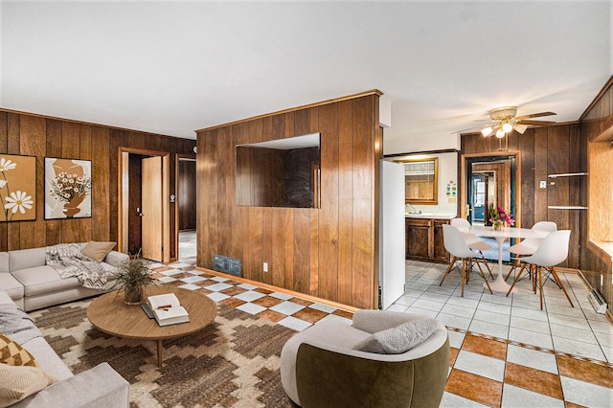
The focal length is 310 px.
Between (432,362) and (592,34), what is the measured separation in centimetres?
250

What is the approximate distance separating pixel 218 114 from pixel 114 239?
279 centimetres

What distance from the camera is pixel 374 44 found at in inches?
91.5

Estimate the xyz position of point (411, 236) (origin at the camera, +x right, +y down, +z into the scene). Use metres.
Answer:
(2.07, 0.63, 6.19)

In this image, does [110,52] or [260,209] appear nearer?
[110,52]

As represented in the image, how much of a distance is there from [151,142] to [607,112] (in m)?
6.39

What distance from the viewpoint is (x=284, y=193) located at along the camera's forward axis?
163 inches

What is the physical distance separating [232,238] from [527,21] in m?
4.24

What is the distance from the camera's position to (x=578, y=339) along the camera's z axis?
9.29ft

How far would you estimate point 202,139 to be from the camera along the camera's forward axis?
538cm

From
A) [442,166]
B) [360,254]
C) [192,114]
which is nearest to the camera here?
[360,254]

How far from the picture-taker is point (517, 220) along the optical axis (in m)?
5.55

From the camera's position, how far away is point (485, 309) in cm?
358

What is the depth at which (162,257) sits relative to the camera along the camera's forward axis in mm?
5957

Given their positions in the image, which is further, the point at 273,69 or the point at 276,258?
the point at 276,258

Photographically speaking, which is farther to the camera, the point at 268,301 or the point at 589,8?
the point at 268,301

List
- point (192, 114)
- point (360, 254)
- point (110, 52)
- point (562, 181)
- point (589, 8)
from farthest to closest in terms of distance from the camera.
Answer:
point (562, 181) > point (192, 114) > point (360, 254) > point (110, 52) > point (589, 8)

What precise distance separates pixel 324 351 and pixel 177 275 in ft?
13.9

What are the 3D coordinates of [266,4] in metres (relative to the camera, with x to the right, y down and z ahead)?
(-0.23, -1.16, 1.82)

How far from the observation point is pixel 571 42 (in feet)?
7.52

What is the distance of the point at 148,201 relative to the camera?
633 cm

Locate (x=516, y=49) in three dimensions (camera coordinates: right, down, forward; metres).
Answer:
(1.62, -1.19, 2.41)

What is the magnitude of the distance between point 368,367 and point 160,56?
2651mm
